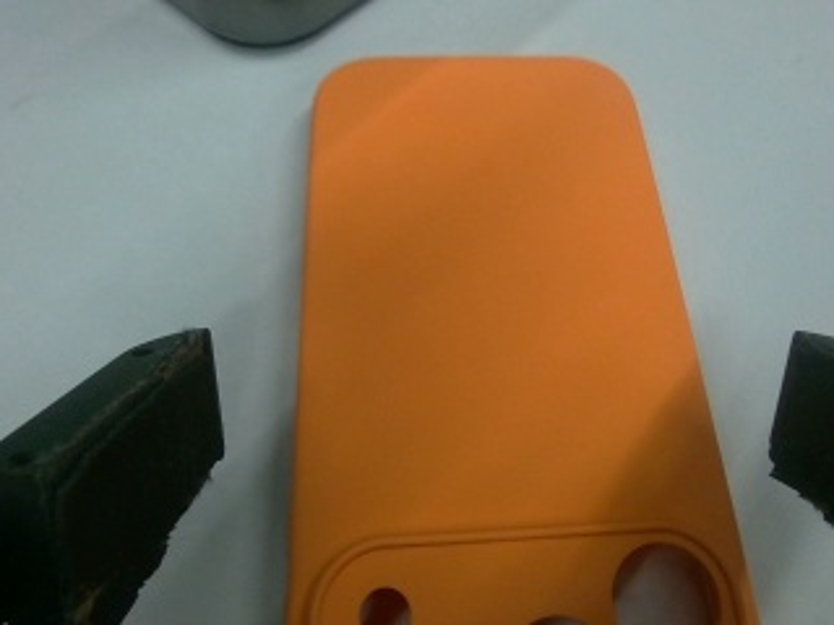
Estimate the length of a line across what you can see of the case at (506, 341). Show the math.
Actual span ≈ 7.4 cm
Endpoints: (301, 341), (691, 341)
Span in the image = 691 − 301 = 390 px
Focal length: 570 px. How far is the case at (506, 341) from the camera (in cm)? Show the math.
Depth = focal length × actual span ÷ span in the image = 570 × 7.4 ÷ 390 = 10.8 cm
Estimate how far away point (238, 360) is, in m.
0.117
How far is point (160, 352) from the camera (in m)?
0.076
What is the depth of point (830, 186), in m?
0.140
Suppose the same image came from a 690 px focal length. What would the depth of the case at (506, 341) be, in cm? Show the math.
Depth = focal length × actual span ÷ span in the image = 690 × 7.4 ÷ 390 = 13.1 cm
